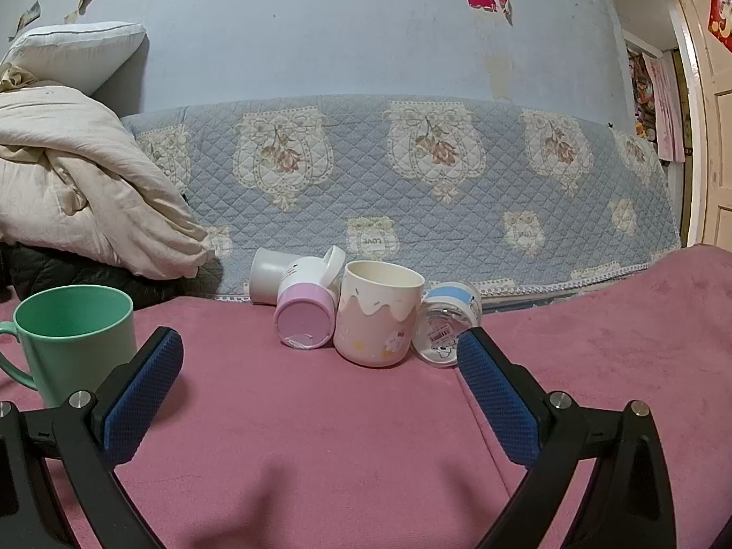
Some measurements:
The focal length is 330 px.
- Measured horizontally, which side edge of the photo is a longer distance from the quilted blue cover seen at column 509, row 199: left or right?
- Left.
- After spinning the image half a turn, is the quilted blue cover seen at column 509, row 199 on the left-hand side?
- Yes.
